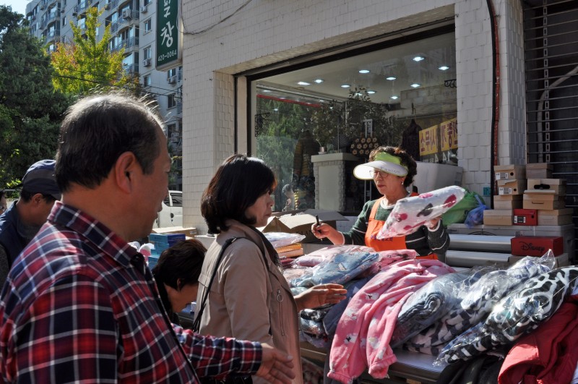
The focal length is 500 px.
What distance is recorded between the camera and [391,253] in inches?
121

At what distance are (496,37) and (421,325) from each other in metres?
3.95

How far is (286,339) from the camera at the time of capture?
2.17m

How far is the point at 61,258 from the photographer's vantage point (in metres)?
0.95

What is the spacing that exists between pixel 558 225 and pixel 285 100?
5230 millimetres

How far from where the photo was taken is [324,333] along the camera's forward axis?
106 inches

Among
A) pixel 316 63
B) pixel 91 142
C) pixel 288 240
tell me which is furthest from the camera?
pixel 316 63

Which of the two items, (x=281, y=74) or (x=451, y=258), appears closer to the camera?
(x=451, y=258)

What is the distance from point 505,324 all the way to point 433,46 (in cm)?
532

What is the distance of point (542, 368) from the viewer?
6.39ft

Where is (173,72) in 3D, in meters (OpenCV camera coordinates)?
(-9.33, -9.59, 40.34)

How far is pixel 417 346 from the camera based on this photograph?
2.42m

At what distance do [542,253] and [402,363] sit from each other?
8.45ft

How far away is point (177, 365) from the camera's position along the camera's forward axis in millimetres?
1074

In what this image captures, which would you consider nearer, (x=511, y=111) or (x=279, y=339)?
(x=279, y=339)

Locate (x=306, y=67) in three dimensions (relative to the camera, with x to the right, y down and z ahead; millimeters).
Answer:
(285, -2001, 8078)

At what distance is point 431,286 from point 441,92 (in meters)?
4.79

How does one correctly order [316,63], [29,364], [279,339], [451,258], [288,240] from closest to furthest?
[29,364]
[279,339]
[288,240]
[451,258]
[316,63]

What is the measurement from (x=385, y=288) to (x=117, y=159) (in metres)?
1.90

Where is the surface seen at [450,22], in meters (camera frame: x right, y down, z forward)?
(1.95, -2.04, 6.07)

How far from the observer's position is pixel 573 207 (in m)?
5.24

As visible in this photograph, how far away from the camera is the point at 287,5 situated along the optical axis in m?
7.39
